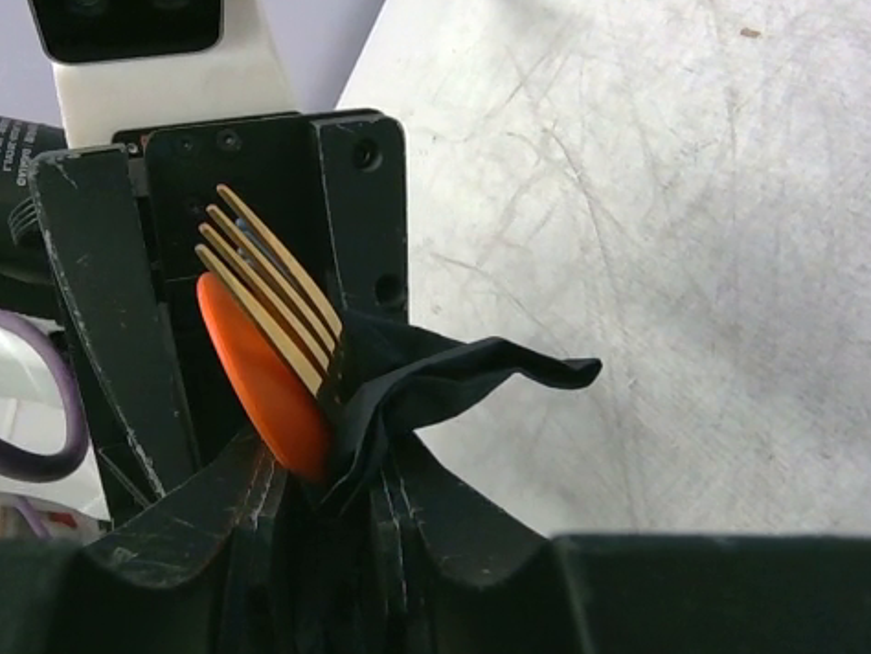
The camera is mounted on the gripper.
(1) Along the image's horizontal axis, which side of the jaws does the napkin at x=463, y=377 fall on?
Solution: right
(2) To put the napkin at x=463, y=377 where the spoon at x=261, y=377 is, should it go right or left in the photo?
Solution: left
